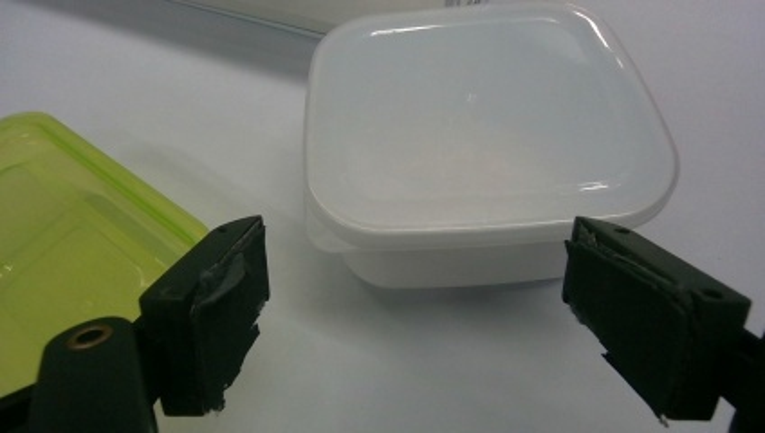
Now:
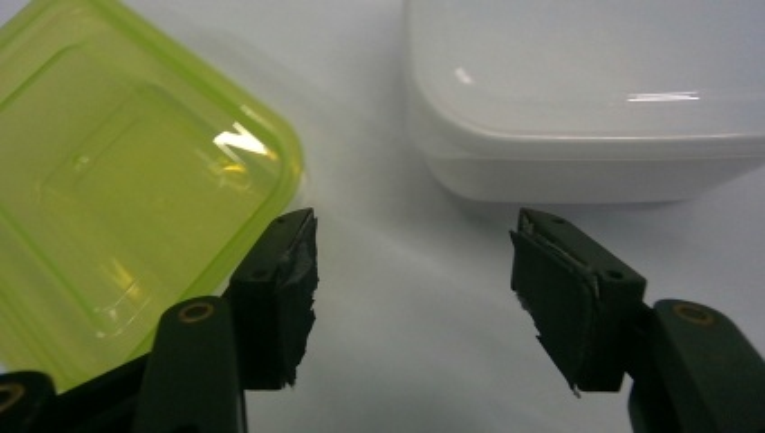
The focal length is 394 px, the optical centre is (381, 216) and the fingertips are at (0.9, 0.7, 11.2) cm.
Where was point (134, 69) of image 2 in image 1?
[74, 183]
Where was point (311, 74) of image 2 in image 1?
[240, 183]
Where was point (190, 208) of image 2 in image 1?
[115, 311]
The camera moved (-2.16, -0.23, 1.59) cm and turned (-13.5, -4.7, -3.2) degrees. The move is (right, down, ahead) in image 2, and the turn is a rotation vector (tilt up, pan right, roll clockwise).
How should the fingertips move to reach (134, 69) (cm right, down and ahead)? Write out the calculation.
In image 1: (74, 183)
Lens distortion: small
Without the rotation = (74, 183) rotated by (13.5, 4.7, 3.2) degrees = (114, 74)
Parallax in x = 114 - 134 = -20 px
Pixels from centre = 114 - 381 = -267 px
Depth = (focal length · move right - pixels from centre · move ahead) / parallax = (394 · (-2.16) - (-267) · 1.59) / (-20) = (-851.04 - (-424.53)) / (-20) = -426.51 / (-20) = 21.3 cm
Right of the camera ≈ -13.5 cm
Down from the camera ≈ -8.0 cm
Offset = (right, down, depth) - fingertips = (-13.5, -8.0, 21.3) - (0.9, 0.7, 11.2) = (-14.4, -8.7, 10.1) cm
Between the fingers? no
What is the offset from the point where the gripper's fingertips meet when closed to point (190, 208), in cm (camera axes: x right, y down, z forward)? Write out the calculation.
In image 1: (115, 311)
Lens distortion: small
Without the rotation = (115, 311) rotated by (13.5, 4.7, 3.2) degrees = (163, 201)
Parallax in x = 163 - 190 = -27 px
Pixels from centre = 163 - 381 = -218 px
Depth = (focal length · move right - pixels from centre · move ahead) / parallax = (394 · (-2.16) - (-218) · 1.59) / (-27) = (-851.04 - (-346.62)) / (-27) = -504.42 / (-27) = 18.7 cm
Right of the camera = (x - centre x) · depth / focal length = (190 - 381) · 18.7 / 394 = -9.1 cm
Down from the camera = (y - centre y) · depth / focal length = (208 - 216) · 18.7 / 394 = -0.4 cm
Offset = (right, down, depth) - fingertips = (-9.1, -0.4, 18.7) - (0.9, 0.7, 11.2) = (-10.0, -1.1, 7.5) cm
Between the fingers? no
